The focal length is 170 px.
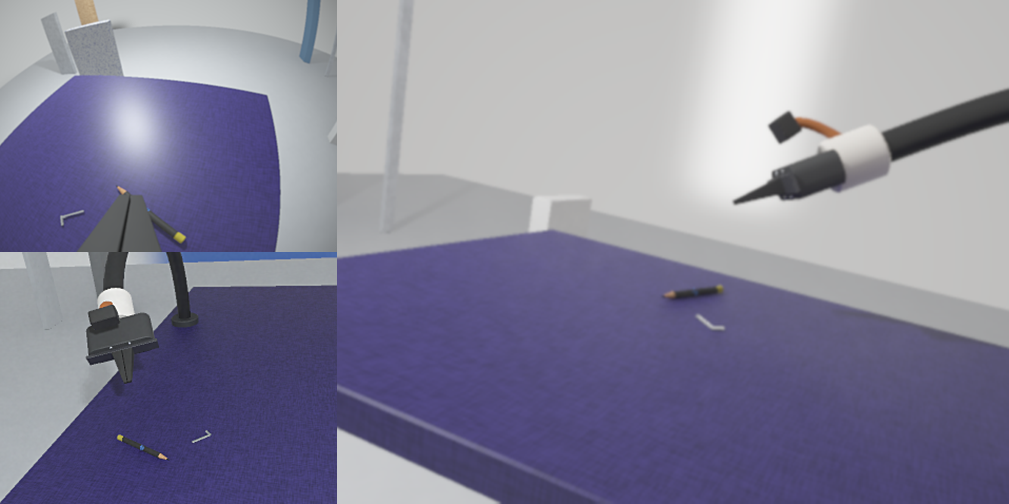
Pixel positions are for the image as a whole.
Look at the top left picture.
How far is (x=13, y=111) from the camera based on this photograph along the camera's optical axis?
1.610 m

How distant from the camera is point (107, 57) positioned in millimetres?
1274

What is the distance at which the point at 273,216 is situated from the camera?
7.15 inches

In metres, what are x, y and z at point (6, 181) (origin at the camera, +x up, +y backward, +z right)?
(-0.118, -0.220, -0.330)

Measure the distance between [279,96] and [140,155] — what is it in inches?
67.48

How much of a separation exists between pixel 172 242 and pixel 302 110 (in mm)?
1741

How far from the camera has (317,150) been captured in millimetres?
965

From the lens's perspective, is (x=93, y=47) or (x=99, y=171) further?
(x=93, y=47)

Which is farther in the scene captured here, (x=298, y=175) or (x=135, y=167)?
(x=298, y=175)

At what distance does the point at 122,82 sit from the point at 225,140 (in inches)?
12.57

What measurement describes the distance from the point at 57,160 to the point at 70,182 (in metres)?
0.064

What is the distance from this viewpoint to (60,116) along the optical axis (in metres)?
0.364

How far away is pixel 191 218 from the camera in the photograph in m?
0.194

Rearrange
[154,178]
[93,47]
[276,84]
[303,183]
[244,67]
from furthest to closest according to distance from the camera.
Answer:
1. [244,67]
2. [276,84]
3. [93,47]
4. [303,183]
5. [154,178]

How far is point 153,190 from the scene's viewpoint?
0.226 meters

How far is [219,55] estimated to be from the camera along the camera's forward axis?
7.237 ft

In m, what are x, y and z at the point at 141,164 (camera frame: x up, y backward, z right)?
(-0.060, -0.259, -0.042)
